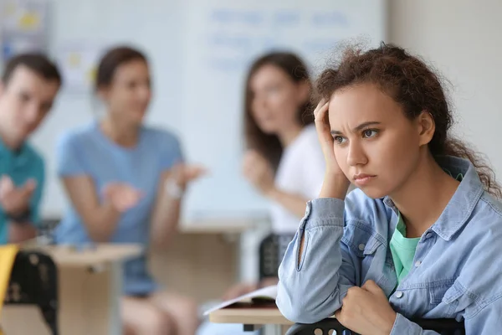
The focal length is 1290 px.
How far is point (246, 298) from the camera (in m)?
3.083
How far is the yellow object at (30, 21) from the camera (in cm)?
870.3
